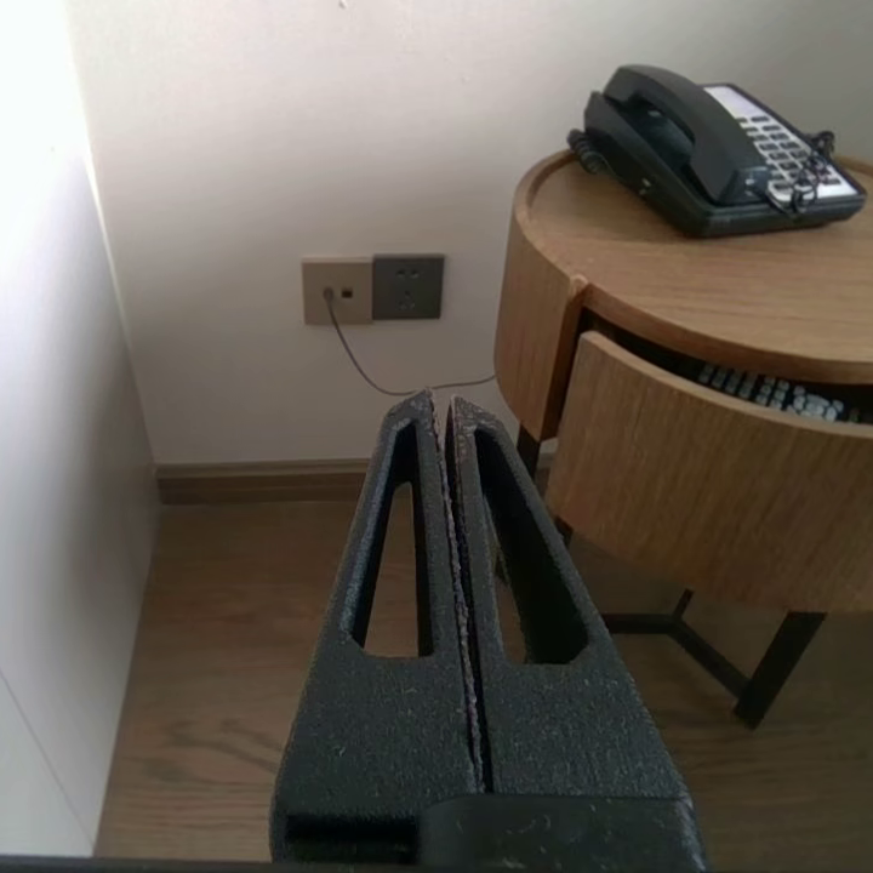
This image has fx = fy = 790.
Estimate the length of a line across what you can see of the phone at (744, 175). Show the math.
Physical size ≈ 23.8 cm
Endpoints: (589, 98), (834, 221)
Size in the image = √((834 - 589)² + (221 - 98)²) = 274 px
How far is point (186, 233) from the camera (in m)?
0.907
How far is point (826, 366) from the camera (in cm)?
49.6
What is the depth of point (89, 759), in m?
0.822
